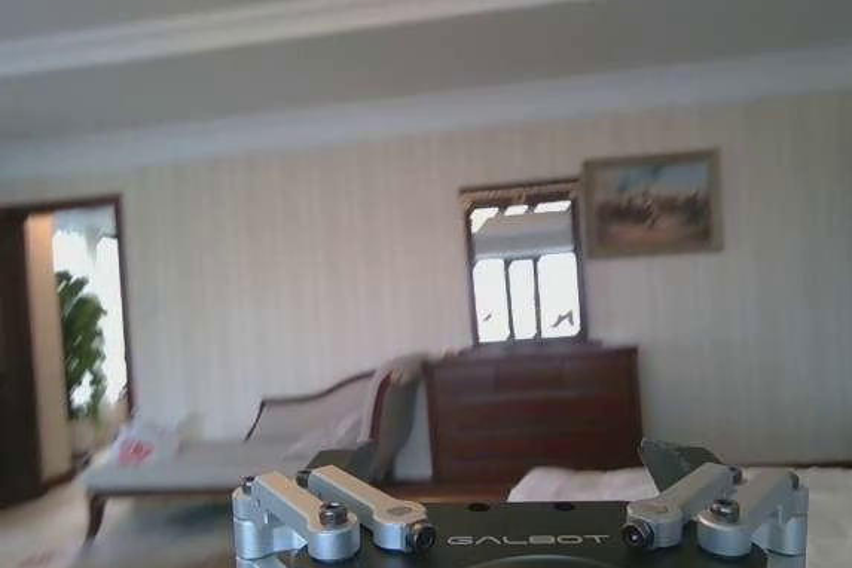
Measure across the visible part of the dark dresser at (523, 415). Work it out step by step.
Actual size ≈ 114.2 cm
Edge pixels: (429, 422), (640, 407)
Size in the image = √((640 - 429)² + (422 - 407)²) = 212 px
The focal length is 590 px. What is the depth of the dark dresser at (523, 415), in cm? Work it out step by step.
Depth = focal length · actual size / size in the image = 590 · 114.2 / 212 = 317.8 cm
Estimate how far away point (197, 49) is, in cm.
281.8
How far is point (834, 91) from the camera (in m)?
3.420
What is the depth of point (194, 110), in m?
3.561
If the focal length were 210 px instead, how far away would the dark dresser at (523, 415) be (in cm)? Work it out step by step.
Depth = focal length · actual size / size in the image = 210 · 114.2 / 212 = 113.1 cm
